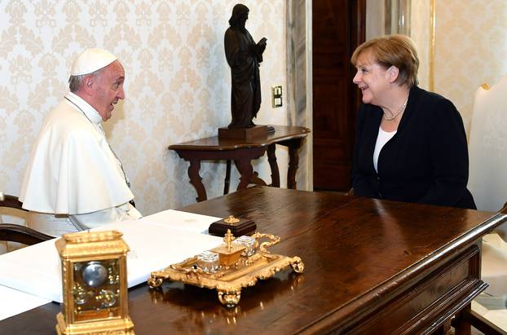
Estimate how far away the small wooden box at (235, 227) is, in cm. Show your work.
Opposite edges: (208, 229), (256, 227)
Actual size ~ 15.4 cm
Size in the image = sqrt((256 - 208)**2 + (229 - 227)**2) = 48 px
Focal length ~ 710 px
Depth = focal length * actual size / size in the image = 710 * 15.4 / 48 = 227.8 cm
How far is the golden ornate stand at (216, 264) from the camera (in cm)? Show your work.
Opposite edges: (148, 284), (304, 265)
Actual size ~ 39.4 cm
Size in the image = sqrt((304 - 148)**2 + (284 - 265)**2) = 157 px
Depth = focal length * actual size / size in the image = 710 * 39.4 / 157 = 178.2 cm
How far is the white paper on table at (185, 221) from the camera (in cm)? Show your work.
Opposite edges: (140, 219), (208, 230)
Actual size ~ 23.5 cm
Size in the image = sqrt((208 - 140)**2 + (230 - 219)**2) = 69 px
Depth = focal length * actual size / size in the image = 710 * 23.5 / 69 = 241.8 cm
